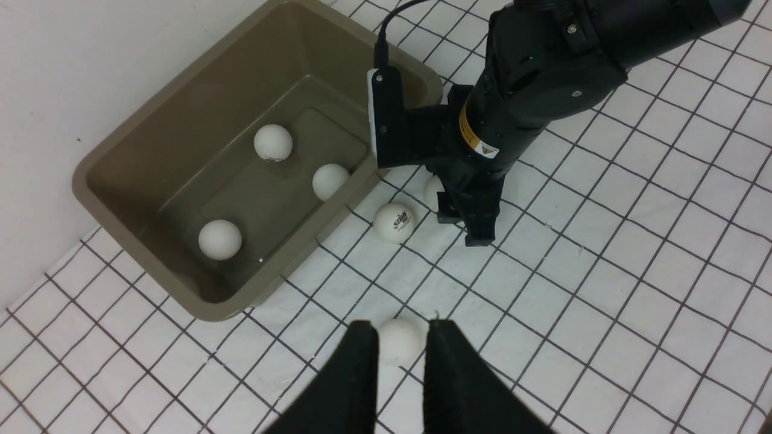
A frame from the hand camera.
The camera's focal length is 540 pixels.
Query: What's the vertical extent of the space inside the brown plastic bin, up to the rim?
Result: Approx. 8.9 centimetres.
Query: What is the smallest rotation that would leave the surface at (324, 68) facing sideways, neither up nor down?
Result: Approx. 13 deg.
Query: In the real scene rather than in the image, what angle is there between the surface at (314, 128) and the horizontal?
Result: Approx. 1 deg.
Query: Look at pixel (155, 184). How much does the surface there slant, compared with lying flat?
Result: Approx. 80 deg.
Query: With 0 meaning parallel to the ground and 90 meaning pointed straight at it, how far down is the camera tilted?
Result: Approx. 63 deg.
